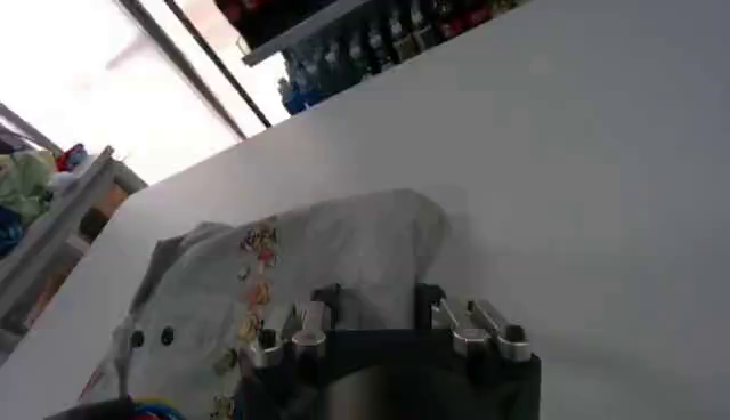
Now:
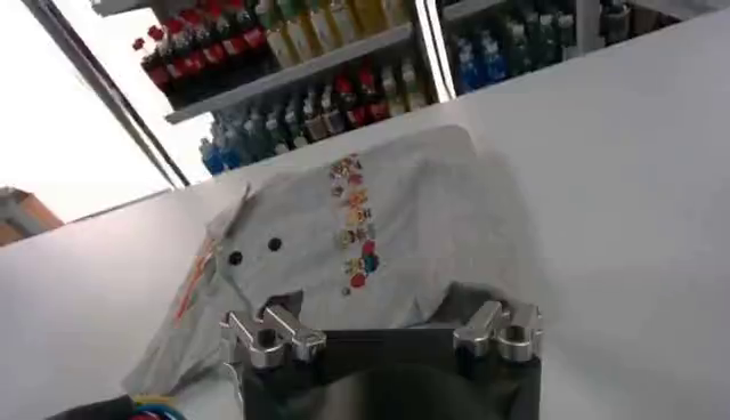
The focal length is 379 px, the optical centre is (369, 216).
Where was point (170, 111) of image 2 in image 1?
[247, 52]
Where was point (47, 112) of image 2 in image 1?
[121, 77]
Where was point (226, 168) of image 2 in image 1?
[306, 107]
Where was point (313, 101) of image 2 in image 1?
[399, 19]
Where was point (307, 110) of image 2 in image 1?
[395, 29]
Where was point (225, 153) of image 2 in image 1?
[307, 91]
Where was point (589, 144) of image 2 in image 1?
out of view
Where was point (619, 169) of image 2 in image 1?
out of view
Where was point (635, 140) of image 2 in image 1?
out of view
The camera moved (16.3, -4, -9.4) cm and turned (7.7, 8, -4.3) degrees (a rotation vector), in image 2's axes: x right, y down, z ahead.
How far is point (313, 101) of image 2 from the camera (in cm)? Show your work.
In image 1: (399, 19)
Lens distortion: small
Without the rotation = (399, 19) rotated by (-7.7, -8, 4.3) degrees = (358, 81)
Parallax in x = 358 - 313 = 45 px
Pixels from centre = 358 - 369 = -11 px
Depth = (focal length * move right - pixels from centre * move ahead) / parallax = (379 * 16.3 - (-11) * (-9.4)) / 45 = (6177.7 - 103.4) / 45 = 6074.3 / 45 = 135.0 cm
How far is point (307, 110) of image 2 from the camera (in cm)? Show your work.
In image 1: (395, 29)
Lens distortion: small
Without the rotation = (395, 29) rotated by (-7.7, -8, 4.3) degrees = (353, 89)
Parallax in x = 353 - 307 = 46 px
Pixels from centre = 353 - 369 = -16 px
Depth = (focal length * move right - pixels from centre * move ahead) / parallax = (379 * 16.3 - (-16) * (-9.4)) / 46 = (6177.7 - 150.4) / 46 = 6027.3 / 46 = 131.0 cm
